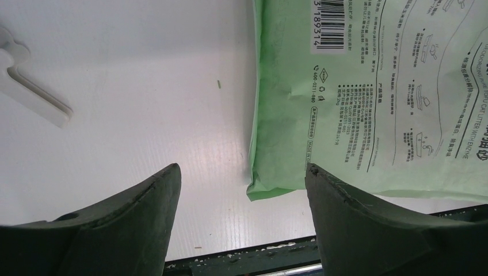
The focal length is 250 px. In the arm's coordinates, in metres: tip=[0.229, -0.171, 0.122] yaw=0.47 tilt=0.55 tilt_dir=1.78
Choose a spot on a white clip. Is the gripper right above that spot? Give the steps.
White clip: at (17, 87)
Going straight down, the gripper lands at: (226, 118)
Offset right in the image ≈ -0.180 m
Offset up in the image ≈ 0.038 m
Image right, in the arm's axes = (cos(yaw), sin(yaw)) = (cos(0.47), sin(0.47)) = (0.892, 0.453)
Image up, in the arm's axes = (-sin(yaw), cos(yaw)) = (-0.453, 0.892)
Move = offset right * image right + offset up * image up = -0.180 * (0.892, 0.453) + 0.038 * (-0.453, 0.892) = (-0.178, -0.048) m
New position = tip + move = (0.229, -0.171) + (-0.178, -0.048) = (0.051, -0.219) m
Distance to move = sqrt((-0.178)^2 + (-0.048)^2) = 0.184 m
Lined up (within 0.02 m)? 0.184 >= 0.02, so no
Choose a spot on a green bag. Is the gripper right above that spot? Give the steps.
Green bag: at (372, 98)
Going straight down, the gripper lands at: (226, 118)
Offset right in the image ≈ 0.128 m
Offset up in the image ≈ 0.026 m
Image right, in the arm's axes = (cos(yaw), sin(yaw)) = (cos(0.47), sin(0.47)) = (0.892, 0.453)
Image up, in the arm's axes = (-sin(yaw), cos(yaw)) = (-0.453, 0.892)
Move = offset right * image right + offset up * image up = 0.128 * (0.892, 0.453) + 0.026 * (-0.453, 0.892) = (0.102, 0.081) m
New position = tip + move = (0.229, -0.171) + (0.102, 0.081) = (0.331, -0.090) m
Distance to move = sqrt(0.102^2 + 0.081^2) = 0.130 m
Lined up (within 0.02 m)? 0.130 >= 0.02, so no
